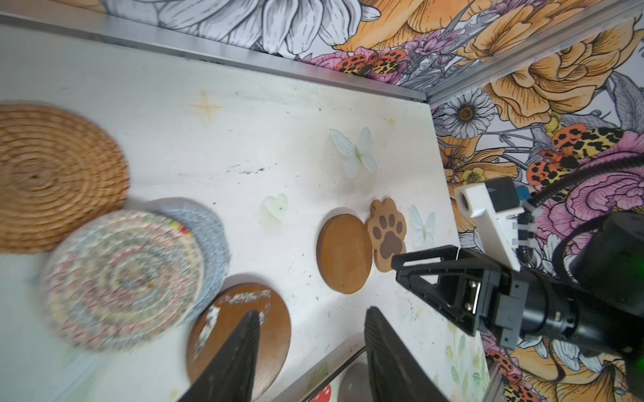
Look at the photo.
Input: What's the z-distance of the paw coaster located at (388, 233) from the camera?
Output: about 415 millimeters
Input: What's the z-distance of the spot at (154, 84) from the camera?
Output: about 233 millimeters
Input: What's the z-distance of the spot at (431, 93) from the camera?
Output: about 650 millimeters
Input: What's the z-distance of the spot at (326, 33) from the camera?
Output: about 331 millimeters
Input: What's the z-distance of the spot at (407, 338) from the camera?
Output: about 413 millimeters
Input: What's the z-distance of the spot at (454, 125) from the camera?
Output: about 643 millimeters
